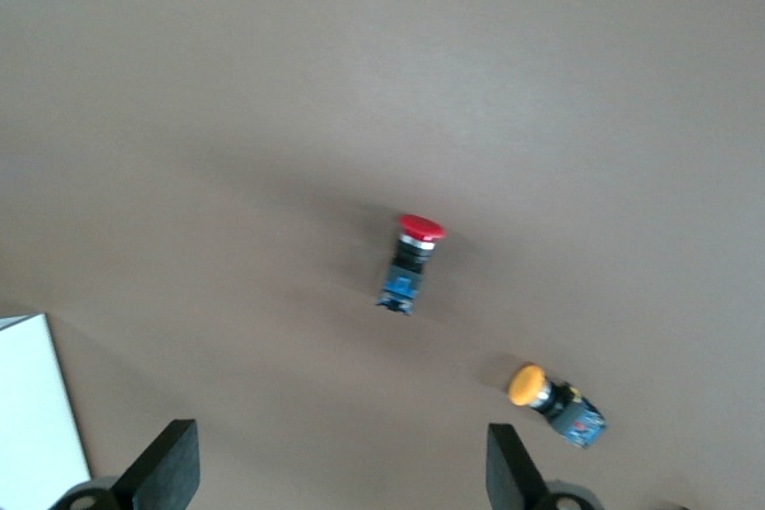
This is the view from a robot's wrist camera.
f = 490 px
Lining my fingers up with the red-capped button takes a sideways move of 48 millimetres to the right.
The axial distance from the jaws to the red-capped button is 241 millimetres.
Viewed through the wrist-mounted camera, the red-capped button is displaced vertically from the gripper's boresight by 54 millimetres up.
